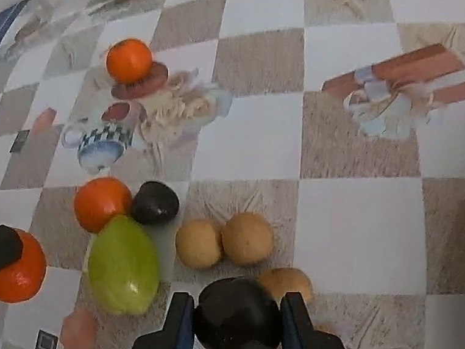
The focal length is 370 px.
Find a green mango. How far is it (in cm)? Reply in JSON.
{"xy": [120, 268], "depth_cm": 17.8}
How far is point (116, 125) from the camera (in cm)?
27.0
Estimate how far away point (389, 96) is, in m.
0.204
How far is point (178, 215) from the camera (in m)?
0.220
